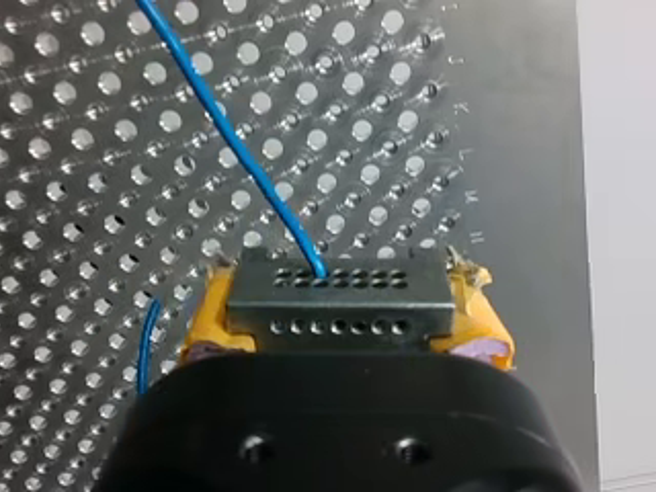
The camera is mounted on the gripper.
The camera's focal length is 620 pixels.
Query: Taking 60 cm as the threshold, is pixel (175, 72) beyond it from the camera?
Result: No
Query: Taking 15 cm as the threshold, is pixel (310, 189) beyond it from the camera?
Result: Yes
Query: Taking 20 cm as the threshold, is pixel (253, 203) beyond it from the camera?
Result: Yes
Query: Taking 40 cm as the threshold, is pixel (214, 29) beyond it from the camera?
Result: No
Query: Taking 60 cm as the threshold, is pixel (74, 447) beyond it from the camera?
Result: No
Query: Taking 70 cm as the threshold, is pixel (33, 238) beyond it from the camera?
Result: No
